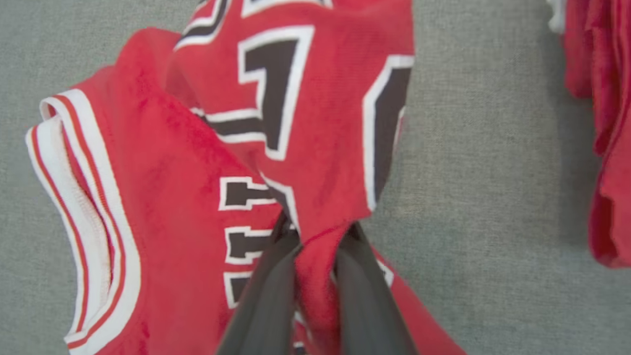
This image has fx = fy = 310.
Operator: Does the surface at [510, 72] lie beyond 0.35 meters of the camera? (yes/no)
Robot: no
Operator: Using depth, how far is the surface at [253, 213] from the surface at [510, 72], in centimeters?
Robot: ~15.5 centimeters
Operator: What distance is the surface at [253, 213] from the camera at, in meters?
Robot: ~0.100 meters
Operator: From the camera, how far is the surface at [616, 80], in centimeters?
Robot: ~12.0 centimeters
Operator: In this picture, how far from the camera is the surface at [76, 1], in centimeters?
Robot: ~21.3 centimeters
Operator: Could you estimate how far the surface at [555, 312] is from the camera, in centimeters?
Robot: ~15.0 centimeters
